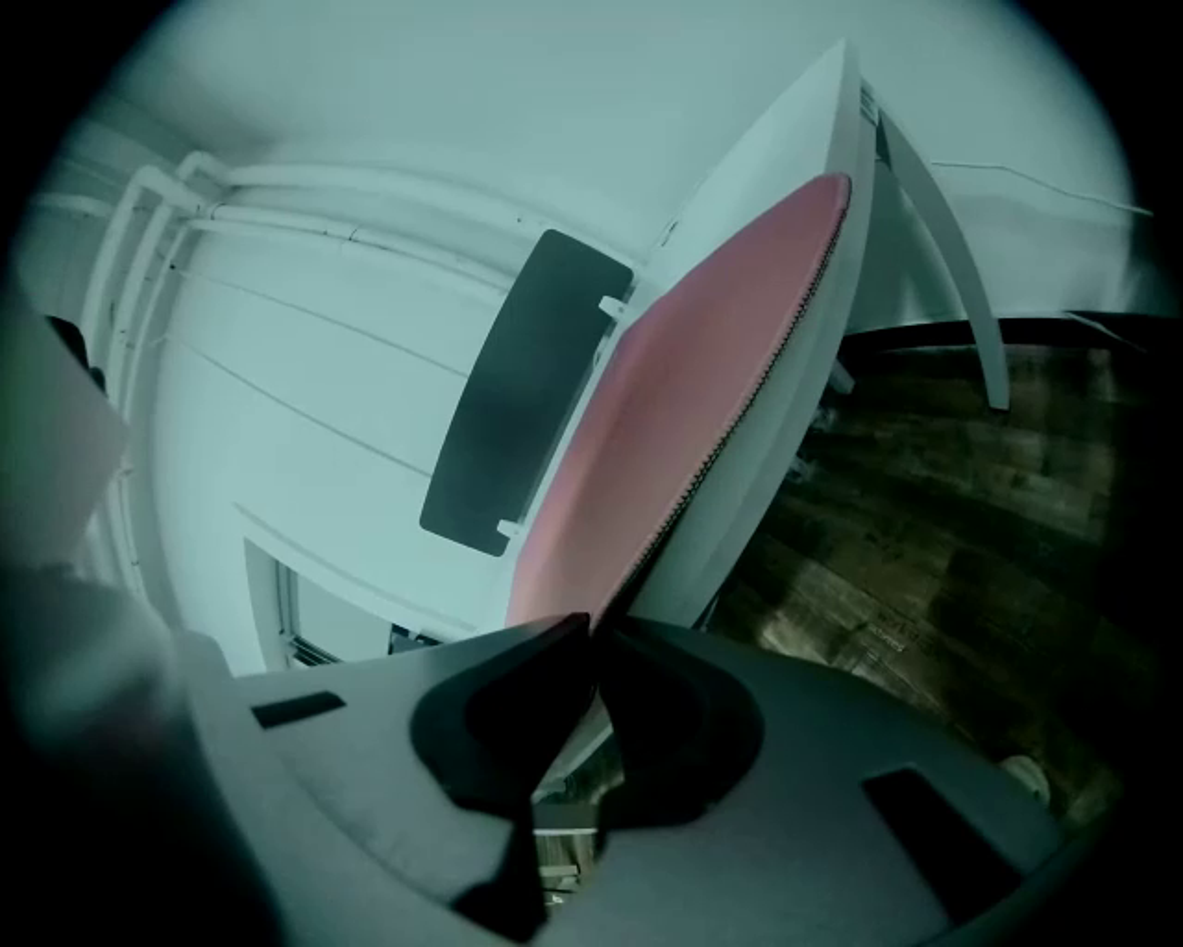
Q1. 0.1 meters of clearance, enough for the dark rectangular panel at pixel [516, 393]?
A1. No.

